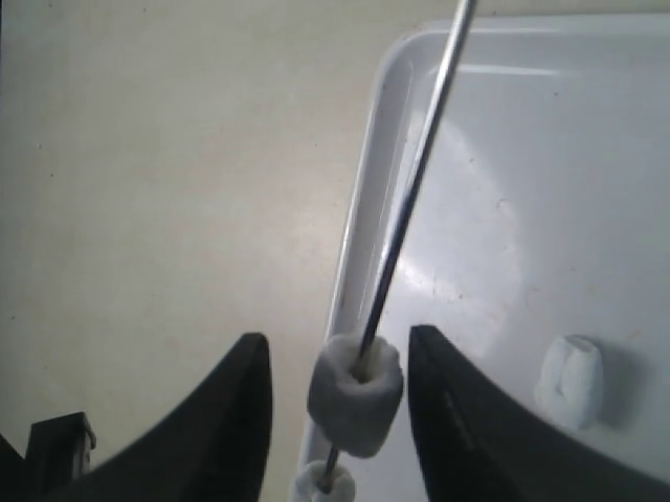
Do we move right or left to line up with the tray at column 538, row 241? Right, judging by the image.
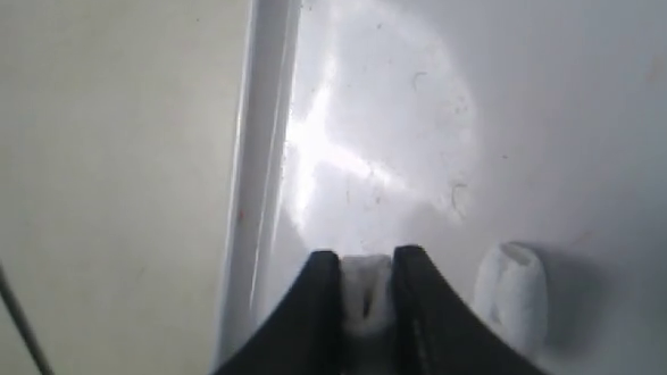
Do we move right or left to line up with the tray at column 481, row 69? Right, judging by the image.
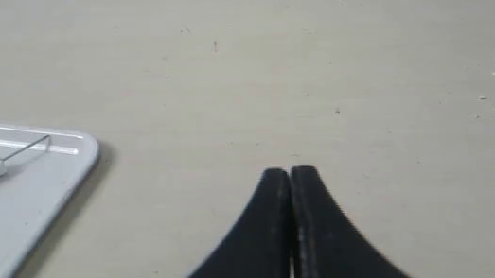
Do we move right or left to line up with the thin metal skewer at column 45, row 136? Left, judging by the image.
